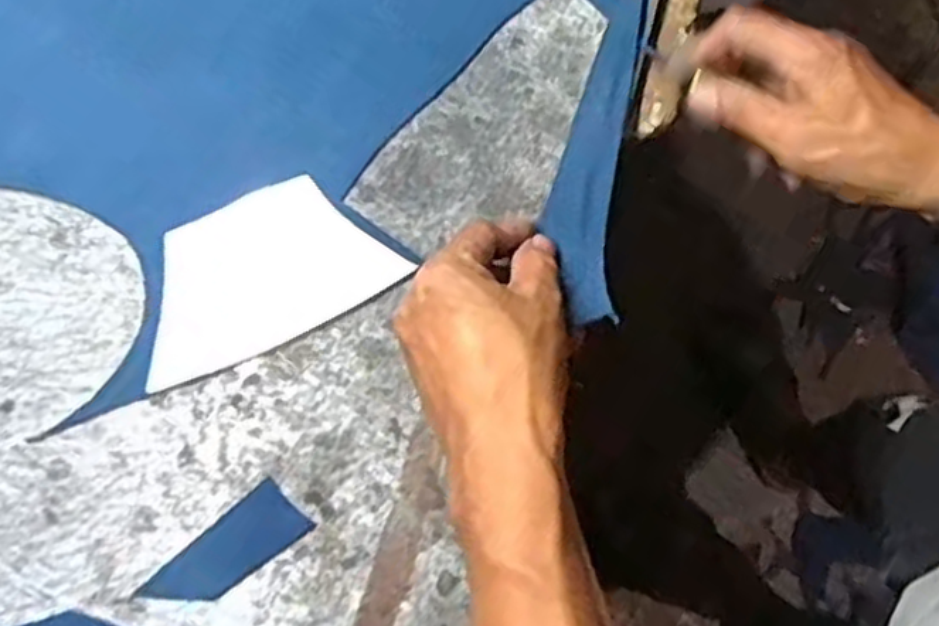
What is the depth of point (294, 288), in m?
0.456
